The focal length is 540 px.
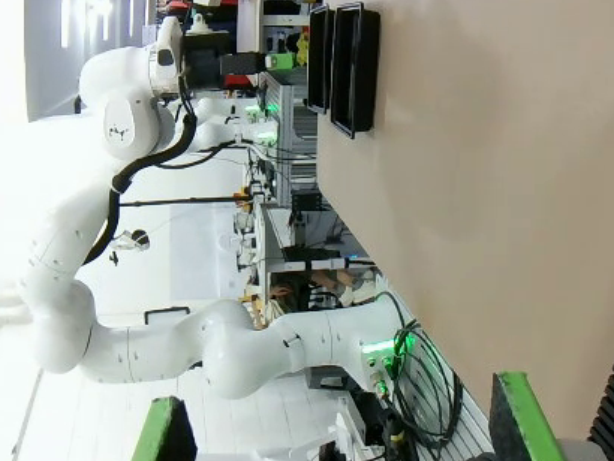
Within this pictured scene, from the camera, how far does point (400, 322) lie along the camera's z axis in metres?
1.045

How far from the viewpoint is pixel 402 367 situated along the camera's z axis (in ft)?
3.353

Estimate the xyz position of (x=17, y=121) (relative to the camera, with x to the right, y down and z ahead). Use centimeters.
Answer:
(-231.8, -87.2, 384.1)

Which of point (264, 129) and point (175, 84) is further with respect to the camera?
point (264, 129)

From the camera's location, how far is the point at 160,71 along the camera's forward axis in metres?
0.759

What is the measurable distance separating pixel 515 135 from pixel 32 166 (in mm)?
4331

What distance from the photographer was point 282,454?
131.9 centimetres

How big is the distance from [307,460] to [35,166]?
3.648 m

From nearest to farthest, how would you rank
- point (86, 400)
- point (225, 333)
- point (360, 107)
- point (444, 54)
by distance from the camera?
point (444, 54) < point (360, 107) < point (225, 333) < point (86, 400)

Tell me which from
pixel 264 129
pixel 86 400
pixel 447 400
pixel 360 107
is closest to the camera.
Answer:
pixel 360 107

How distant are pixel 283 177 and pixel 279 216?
1.719 feet

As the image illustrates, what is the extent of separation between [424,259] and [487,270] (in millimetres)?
140

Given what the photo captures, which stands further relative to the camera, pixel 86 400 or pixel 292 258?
pixel 86 400

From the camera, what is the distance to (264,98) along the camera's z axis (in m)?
2.948

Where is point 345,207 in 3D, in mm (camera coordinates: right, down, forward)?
(64, -39, 913)

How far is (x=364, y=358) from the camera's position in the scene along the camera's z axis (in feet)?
3.378

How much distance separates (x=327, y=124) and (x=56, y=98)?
4.369 m

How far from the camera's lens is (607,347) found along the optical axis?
11.72 inches

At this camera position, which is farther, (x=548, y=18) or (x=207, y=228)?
(x=207, y=228)

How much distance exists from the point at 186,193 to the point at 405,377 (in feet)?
7.782

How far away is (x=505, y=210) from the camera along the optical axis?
42.0cm

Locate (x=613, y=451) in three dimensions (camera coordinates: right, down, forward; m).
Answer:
(0.176, 0.128, 0.260)

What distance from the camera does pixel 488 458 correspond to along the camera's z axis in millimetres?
706
